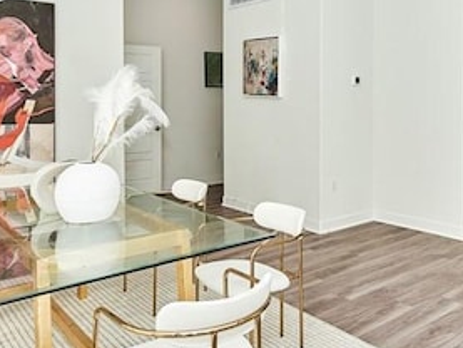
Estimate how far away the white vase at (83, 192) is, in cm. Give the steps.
Edge pixels: (52, 192), (122, 192)
True span: about 34.1 cm
Span in pixels = 122 - 52 = 70 px
Focal length: about 490 px
Depth = focal length * true span / span in pixels = 490 * 34.1 / 70 = 238.7 cm
